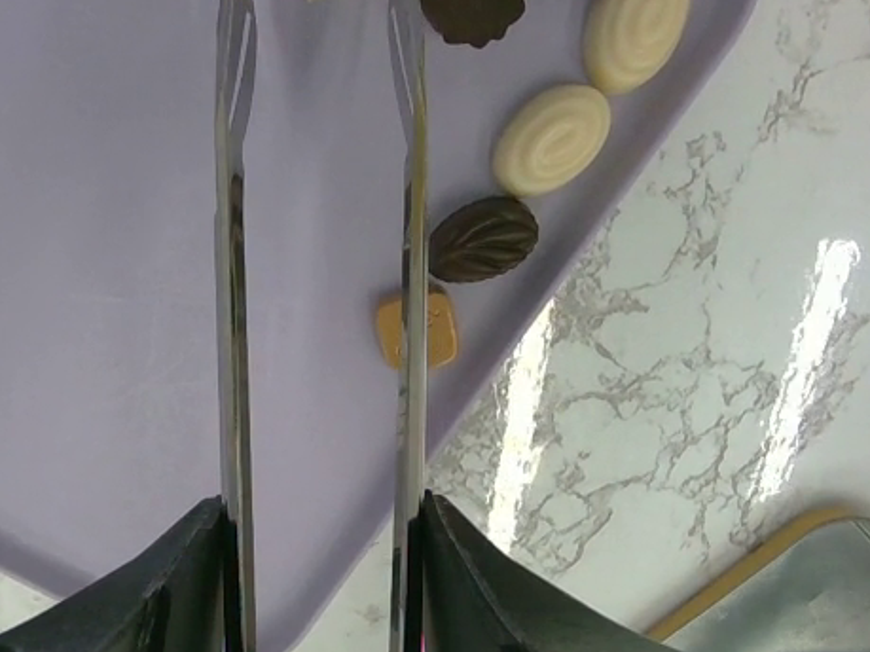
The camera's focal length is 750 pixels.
Estimate how far the chocolate at pixel (484,239) sits to the left or right of the gripper tips. Give it in cm.
Right 4.9 centimeters.
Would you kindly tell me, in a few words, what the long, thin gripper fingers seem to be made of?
Shiny metal
how far ahead along the gripper direction is the chocolate at pixel (484,239)
Give it in cm.
10.7 centimeters.
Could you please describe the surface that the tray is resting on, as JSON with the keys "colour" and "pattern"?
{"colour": "white", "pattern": "grey marble-like veining"}
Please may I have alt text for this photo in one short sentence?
Gripper fingers reach over a pale purple tray holding assorted white, dark and caramel-coloured chocolates.
how far forward must the claw go to be level with the small caramel square at pixel (440,332)
Give it in cm.
9.8 centimeters.
